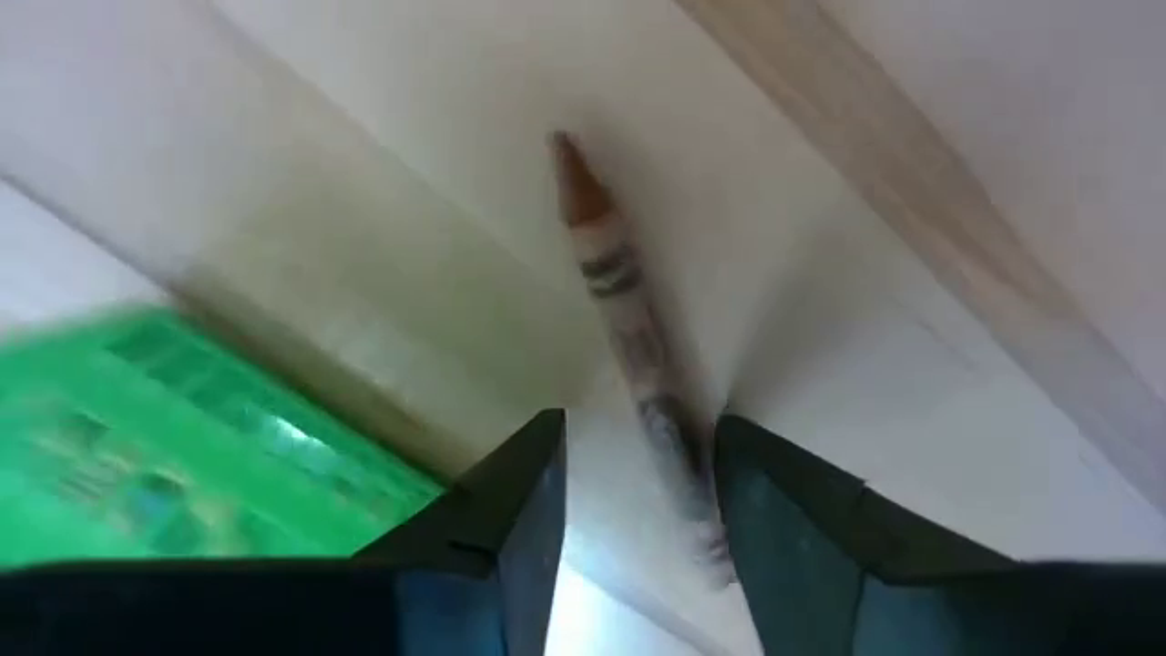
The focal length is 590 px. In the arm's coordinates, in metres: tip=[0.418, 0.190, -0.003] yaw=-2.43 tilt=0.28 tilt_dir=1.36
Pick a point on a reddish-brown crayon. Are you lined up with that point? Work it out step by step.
Reddish-brown crayon: at (616, 312)
Where the gripper would land: (642, 436)
Offset right in the image ≈ -0.005 m
Offset up in the image ≈ 0.027 m
Image right, in the arm's axes = (cos(yaw), sin(yaw)) = (cos(-2.43), sin(-2.43)) = (-0.757, -0.653)
Image up, in the arm's axes = (-sin(yaw), cos(yaw)) = (0.653, -0.757)
Move = offset right * image right + offset up * image up = -0.005 * (-0.757, -0.653) + 0.027 * (0.653, -0.757) = (0.021, -0.017) m
New position = tip + move = (0.418, 0.190) + (0.021, -0.017) = (0.439, 0.173) m
Length of the move = sqrt(0.021^2 + (-0.017)^2) = 0.027 m
Lined up (within 0.02 m)? 0.027 >= 0.02, so no
